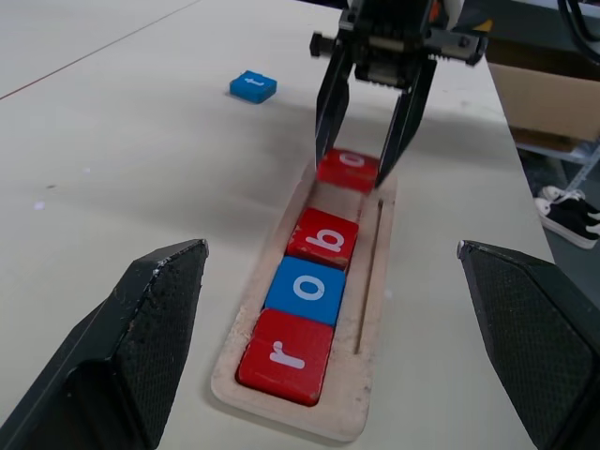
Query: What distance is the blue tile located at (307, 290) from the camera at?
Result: About 0.168 metres.
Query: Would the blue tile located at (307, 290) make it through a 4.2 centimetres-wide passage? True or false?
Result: true
